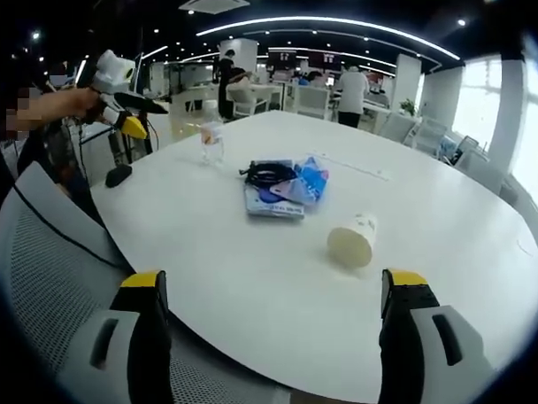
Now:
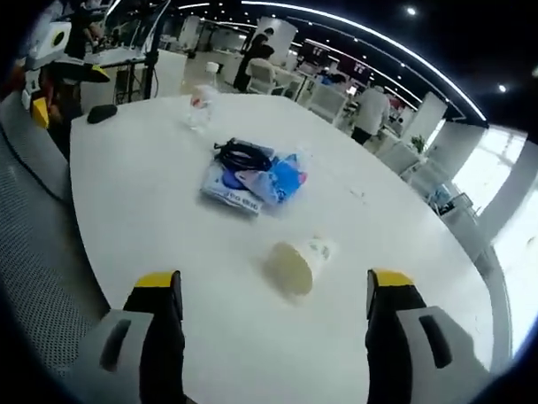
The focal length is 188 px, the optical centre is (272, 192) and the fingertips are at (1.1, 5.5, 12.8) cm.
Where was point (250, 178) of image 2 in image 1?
[286, 188]
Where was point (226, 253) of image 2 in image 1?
[291, 255]
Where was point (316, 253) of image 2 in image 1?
[366, 227]
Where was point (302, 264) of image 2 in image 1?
[359, 239]
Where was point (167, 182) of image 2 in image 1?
[213, 216]
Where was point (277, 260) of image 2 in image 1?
[335, 244]
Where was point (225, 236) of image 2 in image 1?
[284, 242]
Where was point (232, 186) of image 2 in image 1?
[271, 201]
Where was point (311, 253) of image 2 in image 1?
[362, 228]
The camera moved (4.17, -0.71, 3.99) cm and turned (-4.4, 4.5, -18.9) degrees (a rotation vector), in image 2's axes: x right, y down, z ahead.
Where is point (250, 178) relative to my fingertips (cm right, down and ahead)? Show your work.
In image 1: (286, 188)
Lens distortion: small
With the camera's turn undone = (286, 188) rotated by (4.4, -4.5, 18.9) degrees = (274, 176)
Parallax in x = 274 − 250 = 24 px
Pixels from centre = 274 − 272 = 2 px
Depth = (focal length × move right − pixels from centre × move ahead) ÷ parallax = (188 × 4.17 − 2 × 3.99) ÷ 24 = (783.96 − 7.98) ÷ 24 = 775.98 ÷ 24 = 32.3 cm
Right of the camera = (x − centre x) × depth ÷ focal length = (250 − 272) × 32.3 ÷ 188 = -3.8 cm
Down from the camera = (y − centre y) × depth ÷ focal length = (178 − 192) × 32.3 ÷ 188 = -2.4 cm
From the fingertips = (right, down, depth) − fingertips = (-3.8, -2.4, 32.3) − (1.1, 5.5, 12.8) = (-4.9, -7.9, 19.5) cm
Would the fingertips close on that exact spot? no
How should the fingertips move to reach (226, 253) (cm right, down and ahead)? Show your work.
In image 1: (291, 255)
Lens distortion: too large to triangulate
Depth by eye ≈ 24.3 cm
Right of the camera ≈ -6.5 cm
Down from the camera ≈ 8.5 cm
From the fingertips = (right, down, depth) − fingertips = (-6.5, 8.5, 24.3) − (1.1, 5.5, 12.8) = (-7.6, 3.0, 11.5) cm
Would the fingertips close on that exact spot? no
